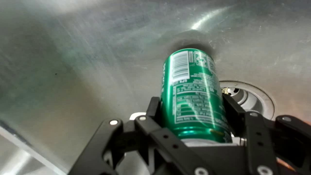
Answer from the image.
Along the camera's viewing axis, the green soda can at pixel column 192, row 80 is one hundred forty-six millimetres out.
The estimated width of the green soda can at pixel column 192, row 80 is fifty-three millimetres.
